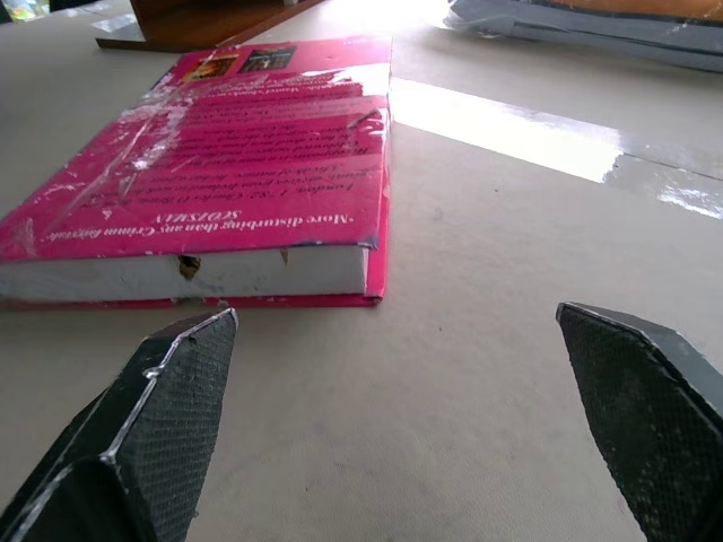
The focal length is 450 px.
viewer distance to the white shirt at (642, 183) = Not in this picture
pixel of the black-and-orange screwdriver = Black-and-orange screwdriver not visible
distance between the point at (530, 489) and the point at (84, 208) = 0.181 m
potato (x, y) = Not found
